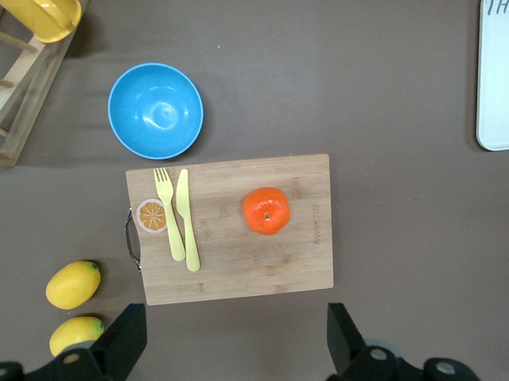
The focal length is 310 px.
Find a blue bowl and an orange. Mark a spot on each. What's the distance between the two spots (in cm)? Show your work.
Blue bowl: at (154, 102), depth ≈ 47.0 cm
Orange: at (266, 208), depth ≈ 45.3 cm
Difference in the image plane ≈ 23.4 cm
Depth difference = 47.0 − 45.3 = 1.7 cm
Distance = √(difference in the image plane² + depth difference²) = √(23.4² + 1.7²) = 23.5 cm
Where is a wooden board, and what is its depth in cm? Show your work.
Position in the image: (244, 262)
Opposite edges: (139, 237), (331, 221)
Span in pixels = √((331 − 139)² + (237 − 221)²) = 193 px
Real span ≈ 32.1 cm
Distance = focal length × real span / span in pixels = 310 × 32.1 / 193 = 51.6 cm
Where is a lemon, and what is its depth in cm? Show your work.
Position in the image: (73, 285)
Opposite edges: (63, 268), (85, 301)
Span in pixels = √((85 − 63)² + (301 − 268)²) = 40 px
Real span ≈ 6.3 cm
Distance = focal length × real span / span in pixels = 310 × 6.3 / 40 = 48.8 cm
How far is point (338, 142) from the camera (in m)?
0.513
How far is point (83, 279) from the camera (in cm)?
48.6
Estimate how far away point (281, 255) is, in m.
0.528
